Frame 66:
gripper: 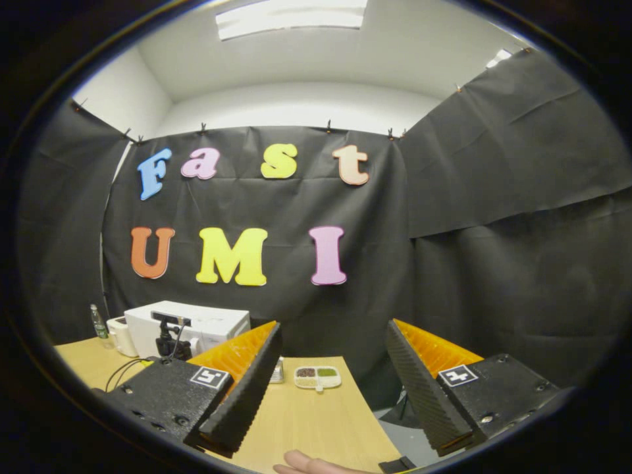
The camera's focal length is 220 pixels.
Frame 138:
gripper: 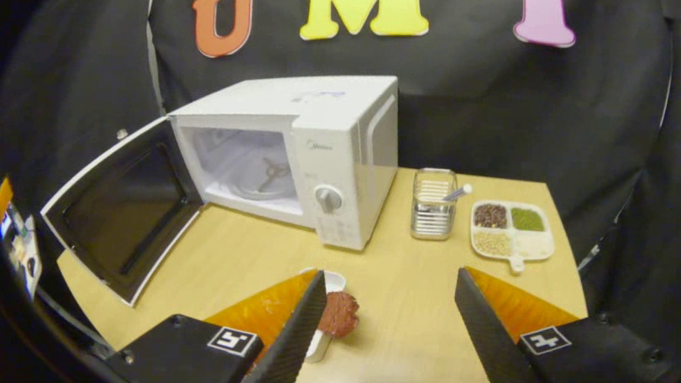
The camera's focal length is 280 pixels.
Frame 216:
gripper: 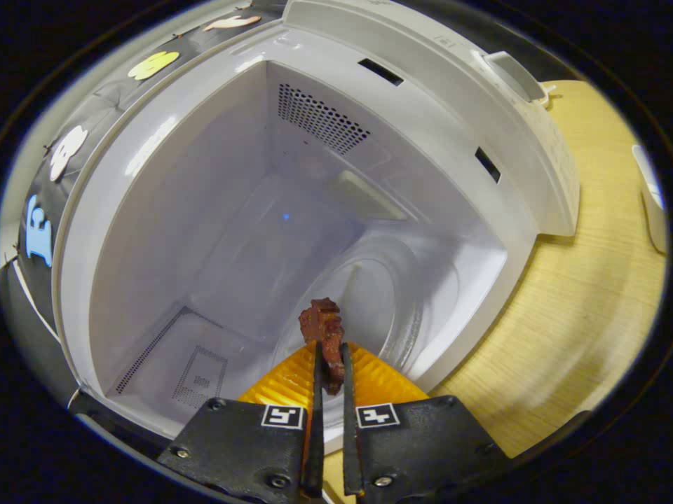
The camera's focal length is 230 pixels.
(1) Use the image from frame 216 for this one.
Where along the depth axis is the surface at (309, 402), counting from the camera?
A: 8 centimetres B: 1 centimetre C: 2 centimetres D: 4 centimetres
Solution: A: 8 centimetres
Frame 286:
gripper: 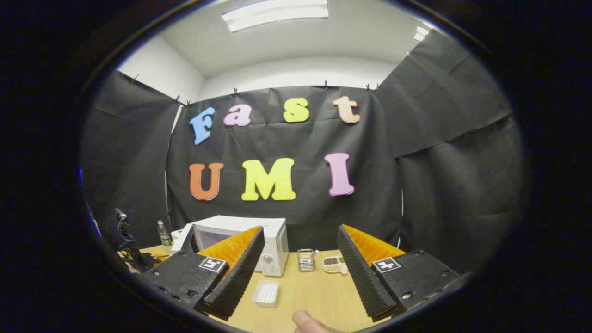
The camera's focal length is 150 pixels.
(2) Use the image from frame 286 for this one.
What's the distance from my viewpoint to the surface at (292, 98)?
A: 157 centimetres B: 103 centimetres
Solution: B: 103 centimetres
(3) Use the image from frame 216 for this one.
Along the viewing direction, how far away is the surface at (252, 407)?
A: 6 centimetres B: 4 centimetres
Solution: A: 6 centimetres
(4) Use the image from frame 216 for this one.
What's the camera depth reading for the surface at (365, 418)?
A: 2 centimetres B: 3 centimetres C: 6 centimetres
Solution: C: 6 centimetres
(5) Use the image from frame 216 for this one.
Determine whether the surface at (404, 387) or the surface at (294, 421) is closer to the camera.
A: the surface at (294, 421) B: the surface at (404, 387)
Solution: A: the surface at (294, 421)
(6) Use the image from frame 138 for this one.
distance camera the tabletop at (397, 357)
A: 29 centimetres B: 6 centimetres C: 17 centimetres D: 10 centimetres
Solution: A: 29 centimetres
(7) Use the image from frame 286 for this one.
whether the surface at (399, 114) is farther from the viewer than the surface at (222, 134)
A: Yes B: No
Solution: B: No
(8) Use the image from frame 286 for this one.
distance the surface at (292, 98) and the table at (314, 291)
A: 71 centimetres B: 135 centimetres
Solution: B: 135 centimetres
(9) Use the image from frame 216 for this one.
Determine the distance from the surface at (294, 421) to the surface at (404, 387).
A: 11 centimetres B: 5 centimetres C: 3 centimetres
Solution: B: 5 centimetres
